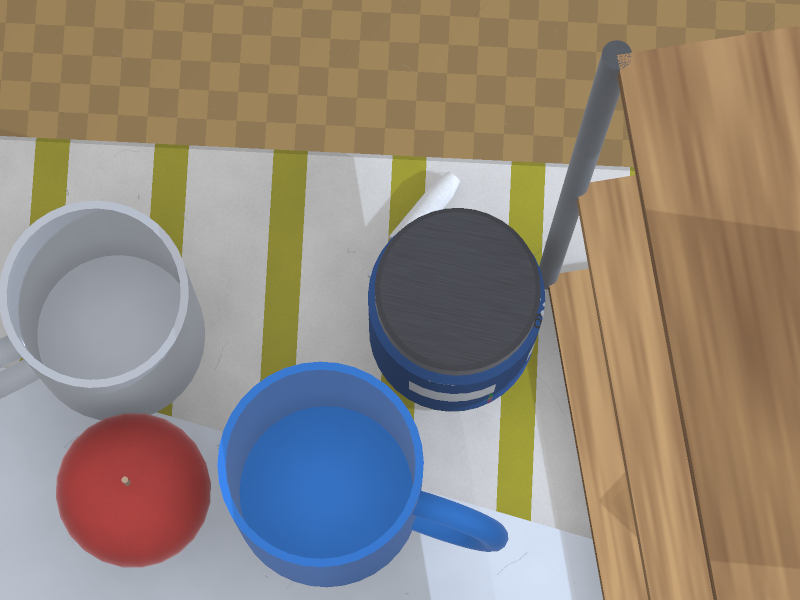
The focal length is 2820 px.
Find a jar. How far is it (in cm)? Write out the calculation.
Location: (454, 309)
Endpoints: (368, 310), (543, 310)
Span in the image = 543 - 368 = 175 px
Real span ≈ 6.6 cm
Distance = focal length × real span / span in the image = 2820 × 6.6 / 175 = 106.4 cm
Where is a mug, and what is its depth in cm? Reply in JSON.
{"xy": [334, 477], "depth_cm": 113.2}
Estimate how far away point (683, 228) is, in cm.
79.1
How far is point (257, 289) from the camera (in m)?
1.150
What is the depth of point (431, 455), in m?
1.139
